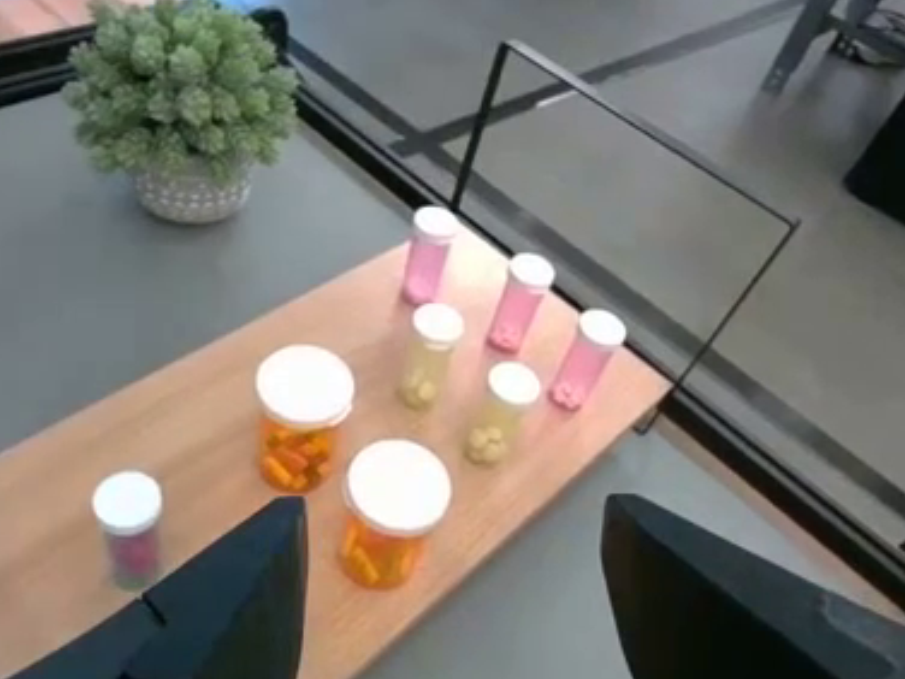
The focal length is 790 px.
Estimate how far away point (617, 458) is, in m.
0.507
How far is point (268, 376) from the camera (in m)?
0.355
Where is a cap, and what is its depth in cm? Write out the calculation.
Location: (395, 477)
Opposite edges: (362, 450), (436, 524)
Size in the image = √((436 - 362)² + (524 - 450)²) = 105 px
Physical size ≈ 4.5 cm
Distance = focal length · physical size / size in the image = 790 · 4.5 / 105 = 33.9 cm
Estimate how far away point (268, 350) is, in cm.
45.0
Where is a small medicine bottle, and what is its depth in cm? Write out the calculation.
Location: (304, 386)
Opposite edges: (263, 418), (342, 418)
Size in the image = 342 - 263 = 79 px
Physical size ≈ 3.5 cm
Distance = focal length · physical size / size in the image = 790 · 3.5 / 79 = 35.0 cm
